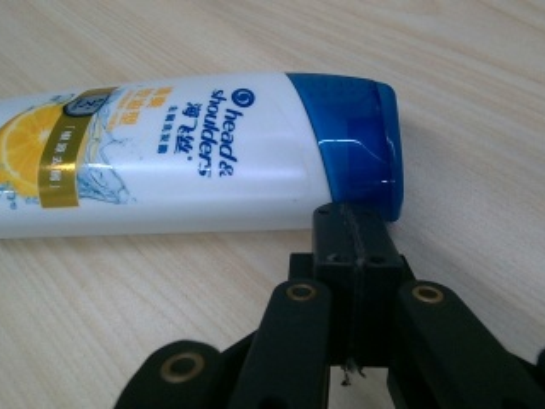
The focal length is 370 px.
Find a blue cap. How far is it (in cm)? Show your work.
Position in the image: (349, 104)
Edge pixels: (338, 76), (390, 220)
Size in pixels = sqrt((390 - 338)^2 + (220 - 76)^2) = 153 px
True size ≈ 4.9 cm
Distance = focal length * true size / size in pixels = 370 * 4.9 / 153 = 11.8 cm
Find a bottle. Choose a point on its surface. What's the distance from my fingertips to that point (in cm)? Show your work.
Where the fingertips would meet: pixel (335, 226), depth ≈ 11.2 cm
Bottle: pixel (212, 152), depth ≈ 10.9 cm
Forward = object depth - fingertip depth = 10.9 - 11.2 = -0.3 cm
Right of the fingertips ≈ -3.6 cm
Down from the fingertips ≈ -2.2 cm
Straight-line distance = sqrt(forward^2 + right^2 + down^2) = sqrt((-0.3)^2 + (-3.6)^2 + (-2.2)^2) = 4.2 cm
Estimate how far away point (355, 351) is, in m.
0.077
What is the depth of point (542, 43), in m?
0.144
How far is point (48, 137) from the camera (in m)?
0.117
